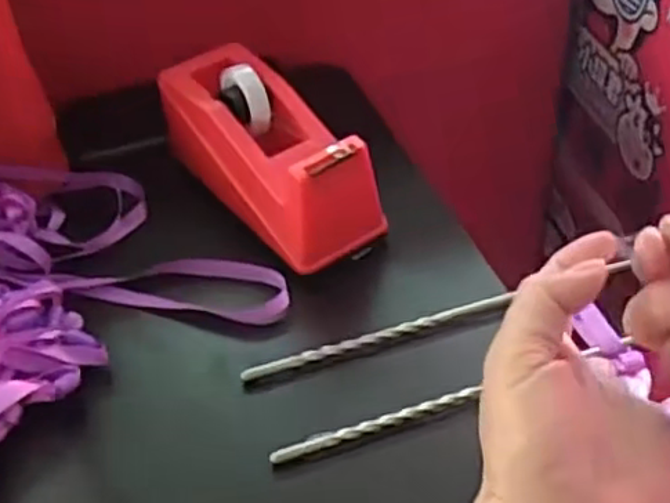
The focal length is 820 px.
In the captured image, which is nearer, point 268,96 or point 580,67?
point 268,96

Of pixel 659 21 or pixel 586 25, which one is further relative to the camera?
pixel 586 25

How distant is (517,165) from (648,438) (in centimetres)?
94.6

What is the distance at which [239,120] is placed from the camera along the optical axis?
1.535ft

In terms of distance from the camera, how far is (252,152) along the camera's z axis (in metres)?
0.453

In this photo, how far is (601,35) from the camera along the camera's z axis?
678 mm

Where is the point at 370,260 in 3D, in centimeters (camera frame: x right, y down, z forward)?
(2.0, 0.5, 47.0)

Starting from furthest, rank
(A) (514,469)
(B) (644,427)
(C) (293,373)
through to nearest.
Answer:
(C) (293,373), (B) (644,427), (A) (514,469)

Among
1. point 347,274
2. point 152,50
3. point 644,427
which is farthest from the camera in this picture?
point 152,50

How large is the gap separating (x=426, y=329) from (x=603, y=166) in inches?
14.35

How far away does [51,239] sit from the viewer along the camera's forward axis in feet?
1.623

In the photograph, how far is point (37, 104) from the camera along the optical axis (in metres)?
0.512

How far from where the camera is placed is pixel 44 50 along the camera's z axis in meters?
1.032

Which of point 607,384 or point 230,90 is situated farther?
point 230,90

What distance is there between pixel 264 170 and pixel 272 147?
0.038 m

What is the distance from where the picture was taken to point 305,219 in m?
0.430

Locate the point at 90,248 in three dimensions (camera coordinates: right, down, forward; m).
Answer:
(-0.146, -0.002, 0.488)

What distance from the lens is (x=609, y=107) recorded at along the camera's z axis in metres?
0.685

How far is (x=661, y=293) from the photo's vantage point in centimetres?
31.1

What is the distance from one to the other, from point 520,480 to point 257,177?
0.237 metres

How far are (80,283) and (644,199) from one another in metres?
0.434

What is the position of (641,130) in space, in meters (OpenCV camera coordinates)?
(0.235, -0.093, 0.636)

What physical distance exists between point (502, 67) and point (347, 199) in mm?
846
